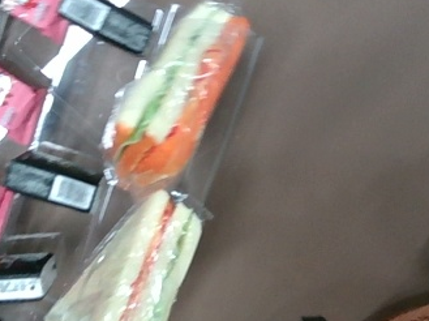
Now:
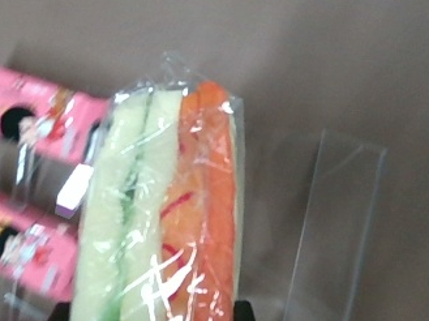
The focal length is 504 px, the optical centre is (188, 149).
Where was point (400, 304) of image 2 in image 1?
[269, 188]
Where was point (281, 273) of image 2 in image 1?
hidden
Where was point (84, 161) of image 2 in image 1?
[51, 28]
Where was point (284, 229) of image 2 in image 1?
hidden
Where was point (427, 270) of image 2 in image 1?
[291, 165]
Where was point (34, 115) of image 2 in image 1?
out of view
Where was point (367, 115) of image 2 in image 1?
[266, 41]
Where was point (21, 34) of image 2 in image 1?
out of view
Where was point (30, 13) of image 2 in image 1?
out of view
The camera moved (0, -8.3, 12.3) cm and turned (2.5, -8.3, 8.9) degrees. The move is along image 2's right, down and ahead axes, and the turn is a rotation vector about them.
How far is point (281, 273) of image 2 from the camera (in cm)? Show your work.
Match in image 1: hidden, so can't triangulate
Depth ≈ 41.8 cm
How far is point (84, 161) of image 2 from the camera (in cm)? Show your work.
Match in image 1: (51, 28)
Lens distortion: small
Corrected for the turn = (51, 28) rotated by (-2.5, 8.3, -8.9) degrees = (113, 70)
Disparity in y = 70 - 161 = -91 px
Pixels from centre = 70 - 149 = -79 px
Depth = (focal length · move down - pixels from centre · move ahead) / disparity = (504 · (-8.3) - (-79) · 12.3) / (-91) = (-4183.2 - (-971.7)) / (-91) = -3211.5 / (-91) = 35.3 cm
